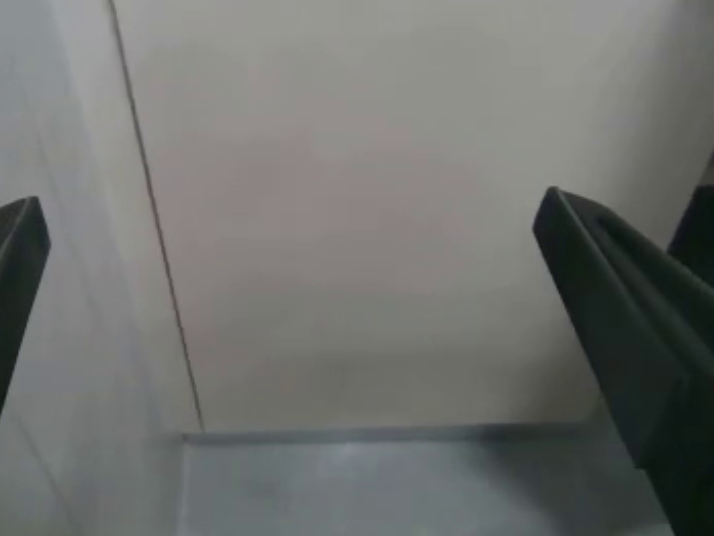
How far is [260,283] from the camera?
1.705 feet

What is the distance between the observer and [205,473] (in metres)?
0.78

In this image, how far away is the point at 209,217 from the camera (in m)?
0.46

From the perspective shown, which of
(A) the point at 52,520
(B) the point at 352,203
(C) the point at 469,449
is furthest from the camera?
(C) the point at 469,449

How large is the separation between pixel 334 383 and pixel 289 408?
2.32 inches

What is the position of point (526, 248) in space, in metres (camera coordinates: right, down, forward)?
(0.127, -0.015, 0.541)

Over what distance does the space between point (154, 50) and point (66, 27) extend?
0.05m

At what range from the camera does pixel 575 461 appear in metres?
0.83

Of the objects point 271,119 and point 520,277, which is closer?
point 271,119

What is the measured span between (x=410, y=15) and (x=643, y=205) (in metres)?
0.25

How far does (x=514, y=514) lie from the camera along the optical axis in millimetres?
779

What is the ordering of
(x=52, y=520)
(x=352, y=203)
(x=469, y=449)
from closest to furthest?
1. (x=52, y=520)
2. (x=352, y=203)
3. (x=469, y=449)

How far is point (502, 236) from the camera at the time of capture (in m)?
0.53

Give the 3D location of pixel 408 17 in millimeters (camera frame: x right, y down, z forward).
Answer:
(27, -139, 376)

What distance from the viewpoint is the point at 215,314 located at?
1.770 ft

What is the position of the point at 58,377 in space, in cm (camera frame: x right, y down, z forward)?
(-16.2, 6.0, 34.3)

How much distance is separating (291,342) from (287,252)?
0.378ft

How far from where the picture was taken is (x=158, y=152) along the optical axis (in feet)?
1.35

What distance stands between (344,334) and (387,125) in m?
0.22

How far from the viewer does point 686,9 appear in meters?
0.41

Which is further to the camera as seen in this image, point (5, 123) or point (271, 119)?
point (271, 119)

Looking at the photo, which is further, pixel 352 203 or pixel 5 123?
pixel 352 203

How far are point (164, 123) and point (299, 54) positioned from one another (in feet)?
0.31
